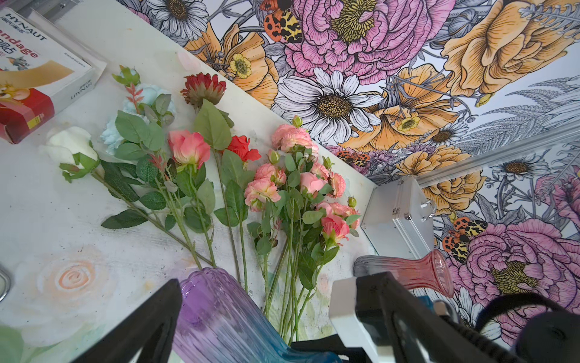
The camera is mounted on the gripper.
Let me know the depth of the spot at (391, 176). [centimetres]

91.2 cm

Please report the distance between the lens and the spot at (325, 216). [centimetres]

52.6 cm

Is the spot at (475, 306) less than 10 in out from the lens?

no

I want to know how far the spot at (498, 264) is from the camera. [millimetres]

643 mm

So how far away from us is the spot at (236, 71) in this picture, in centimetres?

54.2 cm

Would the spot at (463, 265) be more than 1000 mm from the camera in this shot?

no

